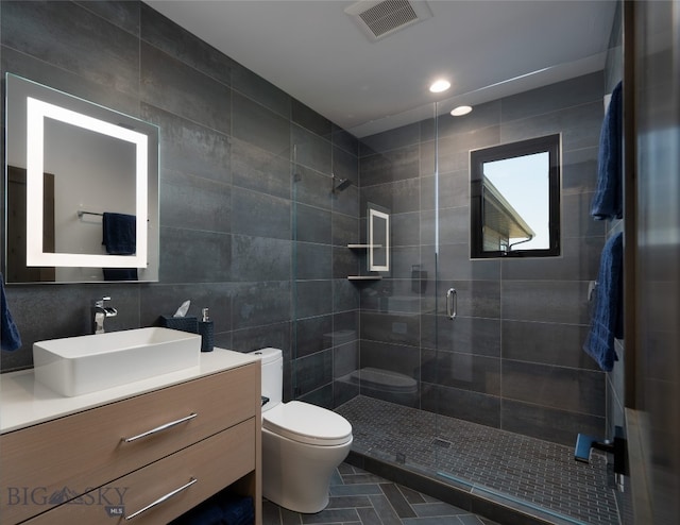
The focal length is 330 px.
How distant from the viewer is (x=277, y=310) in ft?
8.02

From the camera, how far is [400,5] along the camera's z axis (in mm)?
1698

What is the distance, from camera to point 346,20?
1826 mm

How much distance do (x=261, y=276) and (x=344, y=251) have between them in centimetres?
84

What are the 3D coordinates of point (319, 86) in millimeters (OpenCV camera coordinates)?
(-155, -1318, 2475)

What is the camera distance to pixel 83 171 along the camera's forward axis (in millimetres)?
1489

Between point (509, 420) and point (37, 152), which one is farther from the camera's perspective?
point (509, 420)

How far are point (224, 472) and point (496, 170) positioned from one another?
2.66 metres

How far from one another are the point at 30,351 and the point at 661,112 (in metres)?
1.90

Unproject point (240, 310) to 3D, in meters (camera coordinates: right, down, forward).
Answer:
(-0.65, 0.31, 2.15)

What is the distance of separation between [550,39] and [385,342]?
2379 millimetres

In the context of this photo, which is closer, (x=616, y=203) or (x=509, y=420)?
(x=616, y=203)

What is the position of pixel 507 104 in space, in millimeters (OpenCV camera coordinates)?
(1288, -1215, 2541)

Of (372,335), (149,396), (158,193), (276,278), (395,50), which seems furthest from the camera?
(372,335)

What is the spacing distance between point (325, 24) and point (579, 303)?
7.84 ft

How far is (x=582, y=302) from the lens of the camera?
224 cm

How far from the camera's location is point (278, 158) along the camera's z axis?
2.47m

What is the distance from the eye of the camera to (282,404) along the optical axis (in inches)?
80.7

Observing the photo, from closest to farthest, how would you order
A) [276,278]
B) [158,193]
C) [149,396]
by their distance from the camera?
[149,396], [158,193], [276,278]

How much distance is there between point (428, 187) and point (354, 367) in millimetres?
1678

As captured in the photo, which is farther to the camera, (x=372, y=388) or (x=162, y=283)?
(x=372, y=388)

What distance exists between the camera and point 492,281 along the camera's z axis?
2598 millimetres

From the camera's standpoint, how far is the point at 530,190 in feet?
8.05
